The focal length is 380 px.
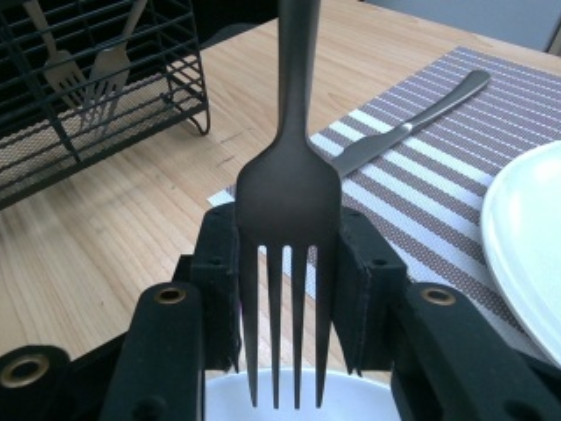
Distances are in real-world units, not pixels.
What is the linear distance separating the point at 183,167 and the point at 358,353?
0.735ft

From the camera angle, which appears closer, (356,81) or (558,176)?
(558,176)

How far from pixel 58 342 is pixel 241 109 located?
0.730 ft

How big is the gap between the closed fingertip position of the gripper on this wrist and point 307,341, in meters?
0.09

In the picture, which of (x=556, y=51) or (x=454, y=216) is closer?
(x=454, y=216)

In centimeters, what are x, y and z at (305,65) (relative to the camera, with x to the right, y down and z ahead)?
(0.5, -2.8, 7.5)

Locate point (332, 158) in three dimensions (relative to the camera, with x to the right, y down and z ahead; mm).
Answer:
(36, -37, 276)

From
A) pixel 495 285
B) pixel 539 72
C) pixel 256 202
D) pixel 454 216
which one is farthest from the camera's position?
pixel 539 72

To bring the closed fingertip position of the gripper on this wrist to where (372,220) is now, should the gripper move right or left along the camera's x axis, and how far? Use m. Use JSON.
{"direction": "right", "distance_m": 0.056}

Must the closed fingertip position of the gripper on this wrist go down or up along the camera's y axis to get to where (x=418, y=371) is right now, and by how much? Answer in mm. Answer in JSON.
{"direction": "down", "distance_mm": 21}

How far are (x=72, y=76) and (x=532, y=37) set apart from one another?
4.742ft

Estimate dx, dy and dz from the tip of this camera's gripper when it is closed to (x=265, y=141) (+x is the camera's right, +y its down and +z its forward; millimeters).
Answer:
(-11, -60, 181)

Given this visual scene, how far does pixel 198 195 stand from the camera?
0.841 feet

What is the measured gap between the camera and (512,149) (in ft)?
0.90

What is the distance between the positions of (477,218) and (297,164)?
0.19 meters

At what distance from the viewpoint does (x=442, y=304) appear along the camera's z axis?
6.9 cm

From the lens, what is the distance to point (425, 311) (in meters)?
0.07

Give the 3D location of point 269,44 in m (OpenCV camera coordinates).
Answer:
(-0.013, -0.178, 0.407)

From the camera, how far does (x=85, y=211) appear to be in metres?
0.25

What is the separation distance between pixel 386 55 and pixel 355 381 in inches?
12.67

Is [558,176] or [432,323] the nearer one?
[432,323]

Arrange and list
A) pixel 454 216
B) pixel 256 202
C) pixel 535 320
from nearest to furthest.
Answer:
pixel 256 202 < pixel 535 320 < pixel 454 216

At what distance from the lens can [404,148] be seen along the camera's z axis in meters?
0.28

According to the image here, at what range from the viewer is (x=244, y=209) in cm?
8.5

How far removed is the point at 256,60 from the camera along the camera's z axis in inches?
15.12

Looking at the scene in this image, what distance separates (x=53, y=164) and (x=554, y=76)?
0.41 metres

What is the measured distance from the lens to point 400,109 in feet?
1.03
